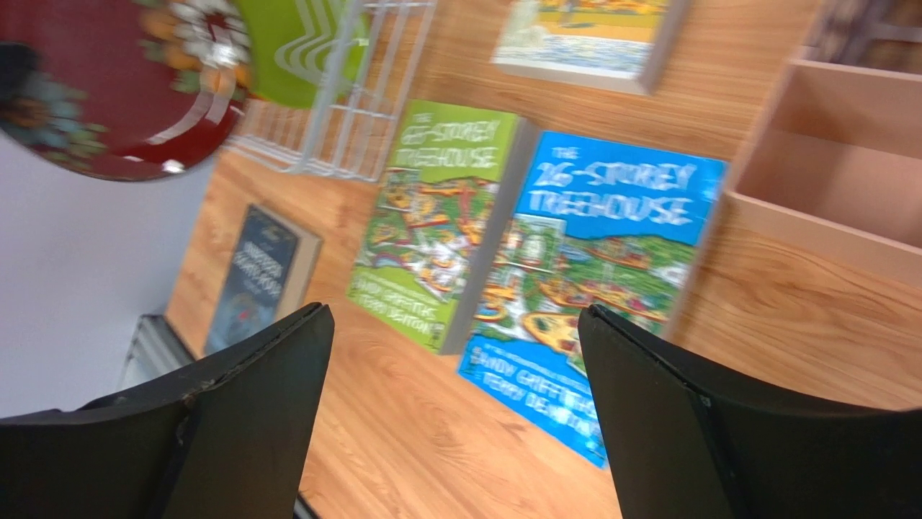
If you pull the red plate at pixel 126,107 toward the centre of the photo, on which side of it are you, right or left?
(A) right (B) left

A

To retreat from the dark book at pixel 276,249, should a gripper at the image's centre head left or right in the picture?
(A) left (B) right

B

